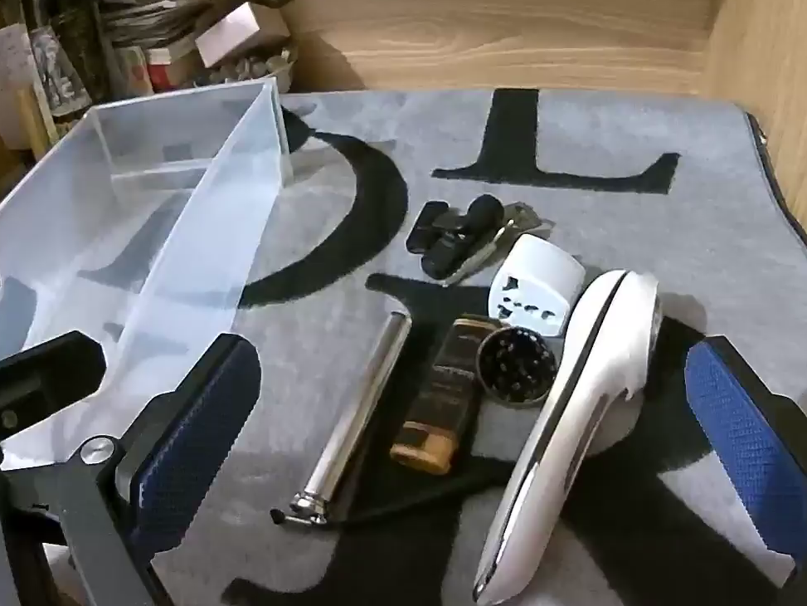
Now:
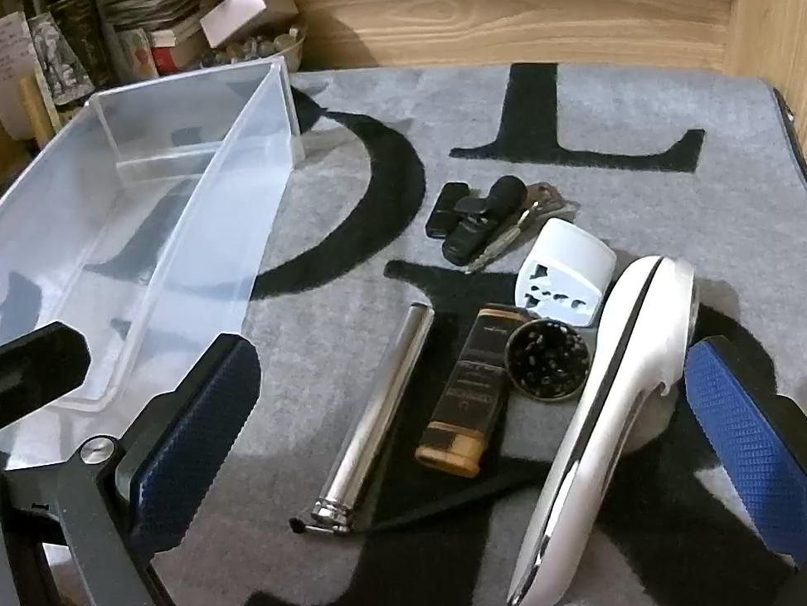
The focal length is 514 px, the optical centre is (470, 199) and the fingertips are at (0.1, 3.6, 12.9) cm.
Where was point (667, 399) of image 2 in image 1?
[631, 404]
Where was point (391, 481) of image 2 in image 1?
[366, 476]
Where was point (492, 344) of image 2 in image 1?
[465, 351]
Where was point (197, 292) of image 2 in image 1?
[187, 299]
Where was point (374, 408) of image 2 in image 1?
[352, 409]
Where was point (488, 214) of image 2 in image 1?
[466, 230]
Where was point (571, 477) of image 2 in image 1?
[532, 475]
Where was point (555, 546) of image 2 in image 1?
[516, 539]
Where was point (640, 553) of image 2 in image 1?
[603, 548]
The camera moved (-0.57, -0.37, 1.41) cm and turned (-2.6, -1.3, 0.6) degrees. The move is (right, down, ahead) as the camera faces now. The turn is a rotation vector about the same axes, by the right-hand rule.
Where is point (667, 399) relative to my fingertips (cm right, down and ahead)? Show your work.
In image 1: (631, 404)
Lens distortion: too large to triangulate
Depth: about 18.2 cm
Right of the camera: about 7.8 cm
Down from the camera: about 7.9 cm
Offset = (right, down, depth) - fingertips = (7.8, 7.9, 18.2) - (0.1, 3.6, 12.9) = (7.7, 4.3, 5.3) cm
Is that point where the fingertips would close? no
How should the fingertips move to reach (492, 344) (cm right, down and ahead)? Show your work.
In image 1: (465, 351)
Lens distortion: small
With the camera's turn undone = (465, 351) rotated by (2.6, 1.3, -0.6) degrees = (478, 326)
Parallax in y = 326 - 344 = -18 px
Pixels from centre = 326 - 199 = 127 px
Depth = (focal length * move down - pixels from centre * move ahead) / parallax = (514 * (-0.37) - 127 * 1.41) / (-18) = (-190.18 - 179.07) / (-18) = -369.25 / (-18) = 20.5 cm
Right of the camera = (x - centre x) * depth / focal length = (492 - 470) * 20.5 / 514 = 0.9 cm
Down from the camera = (y - centre y) * depth / focal length = (344 - 199) * 20.5 / 514 = 5.8 cm
Offset = (right, down, depth) - fingertips = (0.9, 5.8, 20.5) - (0.1, 3.6, 12.9) = (0.8, 2.2, 7.6) cm
Is that point where the fingertips would close? no
